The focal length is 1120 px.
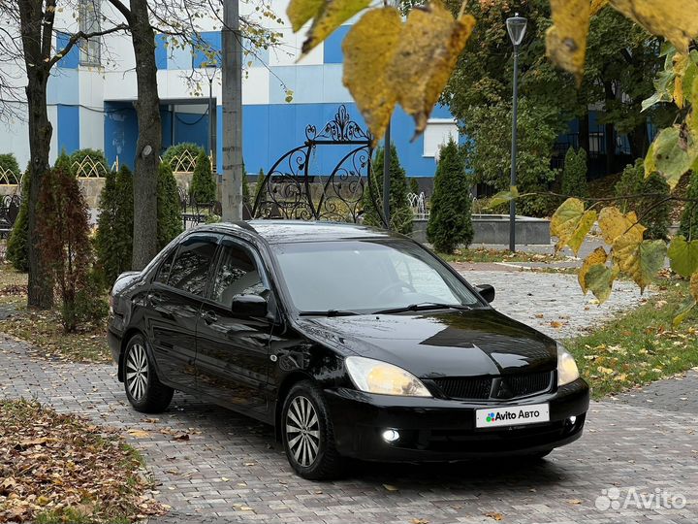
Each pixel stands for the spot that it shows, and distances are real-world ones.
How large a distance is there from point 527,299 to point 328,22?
16.7 m

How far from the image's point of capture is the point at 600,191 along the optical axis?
139 ft

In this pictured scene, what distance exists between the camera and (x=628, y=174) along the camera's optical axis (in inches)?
1155

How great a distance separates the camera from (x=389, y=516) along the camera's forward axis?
236 inches

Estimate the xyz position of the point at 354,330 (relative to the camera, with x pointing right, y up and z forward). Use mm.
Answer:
(32, -412, 6773)

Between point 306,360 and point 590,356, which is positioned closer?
point 306,360

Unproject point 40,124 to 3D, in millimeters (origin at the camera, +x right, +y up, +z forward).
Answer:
(-4245, 1886, 15453)

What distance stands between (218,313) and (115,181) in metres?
11.9

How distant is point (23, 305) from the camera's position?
17.0 m

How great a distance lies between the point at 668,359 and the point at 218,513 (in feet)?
22.6

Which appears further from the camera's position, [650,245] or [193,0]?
[193,0]

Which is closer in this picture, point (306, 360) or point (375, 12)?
point (375, 12)

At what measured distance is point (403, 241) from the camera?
27.6 ft

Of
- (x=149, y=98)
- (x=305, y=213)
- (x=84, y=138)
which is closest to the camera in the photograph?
(x=149, y=98)

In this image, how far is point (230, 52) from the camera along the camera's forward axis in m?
12.5

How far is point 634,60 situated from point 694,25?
136 ft

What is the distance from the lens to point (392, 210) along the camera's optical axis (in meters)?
26.9

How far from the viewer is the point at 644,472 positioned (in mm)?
7215

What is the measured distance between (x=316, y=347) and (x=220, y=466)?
1165 millimetres

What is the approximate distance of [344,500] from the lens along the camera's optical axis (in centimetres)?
631

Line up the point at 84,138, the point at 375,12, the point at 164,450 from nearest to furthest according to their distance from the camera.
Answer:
the point at 375,12 < the point at 164,450 < the point at 84,138

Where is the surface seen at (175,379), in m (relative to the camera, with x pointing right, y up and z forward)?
(-1.28, -0.87, 8.29)

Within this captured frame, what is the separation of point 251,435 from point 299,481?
5.03ft
